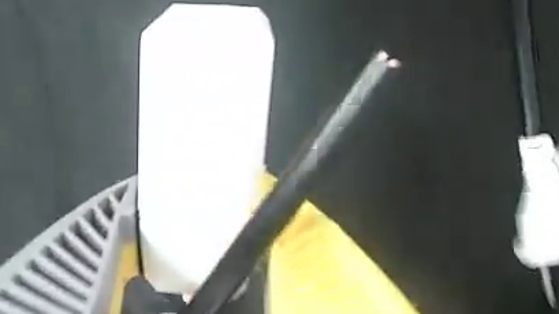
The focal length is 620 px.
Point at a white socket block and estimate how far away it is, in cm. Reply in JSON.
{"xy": [205, 53], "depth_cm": 10.6}
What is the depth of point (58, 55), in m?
0.216
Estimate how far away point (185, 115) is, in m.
0.111
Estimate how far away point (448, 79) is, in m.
0.201
